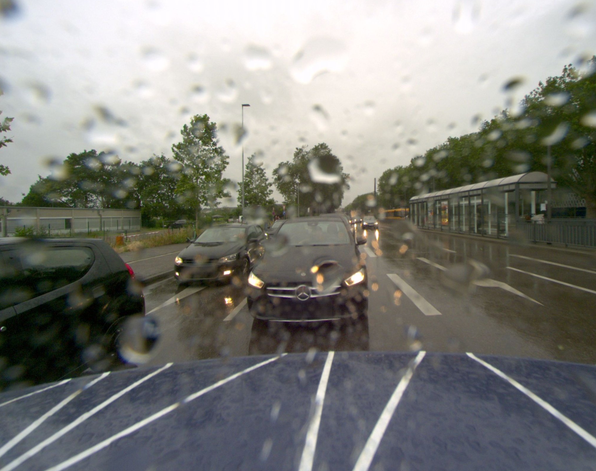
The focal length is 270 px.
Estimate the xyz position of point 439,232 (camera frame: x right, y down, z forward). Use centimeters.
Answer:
(1089, -23, 1938)

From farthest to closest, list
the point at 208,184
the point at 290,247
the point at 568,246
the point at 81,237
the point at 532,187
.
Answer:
the point at 81,237 → the point at 208,184 → the point at 532,187 → the point at 568,246 → the point at 290,247

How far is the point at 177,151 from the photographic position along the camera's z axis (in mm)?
19396

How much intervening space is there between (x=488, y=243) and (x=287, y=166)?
166 ft

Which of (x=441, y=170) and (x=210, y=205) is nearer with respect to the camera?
(x=210, y=205)

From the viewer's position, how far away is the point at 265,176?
32.0 meters

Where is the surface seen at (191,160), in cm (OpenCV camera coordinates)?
(-679, -497, 1843)

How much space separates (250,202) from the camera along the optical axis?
104 ft

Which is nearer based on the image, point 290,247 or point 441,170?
point 290,247

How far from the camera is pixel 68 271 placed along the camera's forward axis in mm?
2904

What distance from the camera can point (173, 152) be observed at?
1910 cm

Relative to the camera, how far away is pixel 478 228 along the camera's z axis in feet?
50.7

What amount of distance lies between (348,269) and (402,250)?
8.73 metres

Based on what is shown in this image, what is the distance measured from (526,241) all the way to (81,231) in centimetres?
4753

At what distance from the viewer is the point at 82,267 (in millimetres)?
2964

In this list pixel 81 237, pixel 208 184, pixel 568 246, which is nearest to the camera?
pixel 568 246

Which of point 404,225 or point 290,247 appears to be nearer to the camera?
point 290,247

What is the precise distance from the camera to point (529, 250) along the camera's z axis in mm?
9414

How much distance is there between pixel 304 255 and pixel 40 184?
7844cm

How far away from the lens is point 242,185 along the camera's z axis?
31.7m

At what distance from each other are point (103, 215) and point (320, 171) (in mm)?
40350

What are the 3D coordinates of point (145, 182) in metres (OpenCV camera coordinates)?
(-31.75, -11.47, 61.60)

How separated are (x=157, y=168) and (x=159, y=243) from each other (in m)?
55.3
